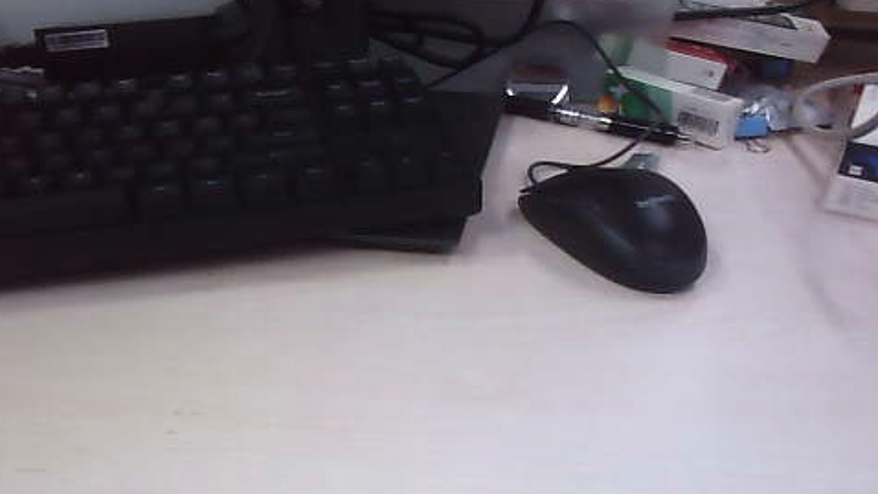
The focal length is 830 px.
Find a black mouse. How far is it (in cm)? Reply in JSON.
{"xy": [627, 223], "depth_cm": 38.7}
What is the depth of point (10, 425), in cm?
31.4
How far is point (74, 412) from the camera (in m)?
0.320
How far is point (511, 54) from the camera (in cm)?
56.8
